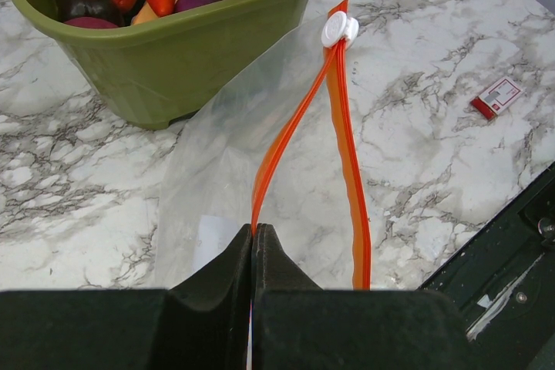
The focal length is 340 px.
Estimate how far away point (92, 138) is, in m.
0.391
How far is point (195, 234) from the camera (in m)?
0.355
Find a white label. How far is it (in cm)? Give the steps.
Pixel: (503, 92)
Endpoints: (492, 85), (510, 103)
Span in pixels = sqrt((510 - 492)^2 + (103 - 85)^2) = 25 px
Physical span ≈ 3.6 cm
Depth = focal length * physical span / span in pixels = 340 * 3.6 / 25 = 49.0 cm
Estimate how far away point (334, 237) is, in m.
0.379
